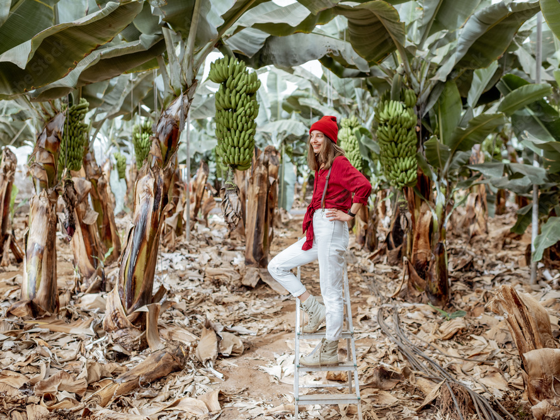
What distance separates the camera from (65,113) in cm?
394

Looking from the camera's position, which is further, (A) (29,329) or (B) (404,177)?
(B) (404,177)

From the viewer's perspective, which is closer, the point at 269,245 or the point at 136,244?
the point at 136,244

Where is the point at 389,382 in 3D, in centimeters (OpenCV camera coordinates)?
(76, 120, 291)

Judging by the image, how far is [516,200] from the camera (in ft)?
30.6

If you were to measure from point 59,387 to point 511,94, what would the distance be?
4469mm

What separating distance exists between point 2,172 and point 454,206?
6.26m

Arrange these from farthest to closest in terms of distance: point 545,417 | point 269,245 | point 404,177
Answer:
point 269,245
point 404,177
point 545,417

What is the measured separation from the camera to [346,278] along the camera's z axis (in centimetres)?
288

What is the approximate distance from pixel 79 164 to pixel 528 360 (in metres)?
4.31

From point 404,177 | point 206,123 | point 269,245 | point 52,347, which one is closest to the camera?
point 52,347

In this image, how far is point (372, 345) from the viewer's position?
3565mm

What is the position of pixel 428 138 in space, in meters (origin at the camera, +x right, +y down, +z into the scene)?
(1.67, -0.80, 4.71)

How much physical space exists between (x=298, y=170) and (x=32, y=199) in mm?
12087

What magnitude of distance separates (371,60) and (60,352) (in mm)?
3789

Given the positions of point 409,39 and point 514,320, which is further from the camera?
point 409,39

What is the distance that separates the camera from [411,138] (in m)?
4.18

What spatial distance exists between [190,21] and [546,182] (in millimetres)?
4057

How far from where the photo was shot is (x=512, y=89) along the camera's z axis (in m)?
4.55

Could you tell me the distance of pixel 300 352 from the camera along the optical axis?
3501 mm

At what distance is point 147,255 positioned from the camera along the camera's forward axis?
11.0 feet

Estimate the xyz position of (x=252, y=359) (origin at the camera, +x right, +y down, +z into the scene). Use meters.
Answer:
(-0.22, 1.20, 3.36)

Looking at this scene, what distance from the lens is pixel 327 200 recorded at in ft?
8.49
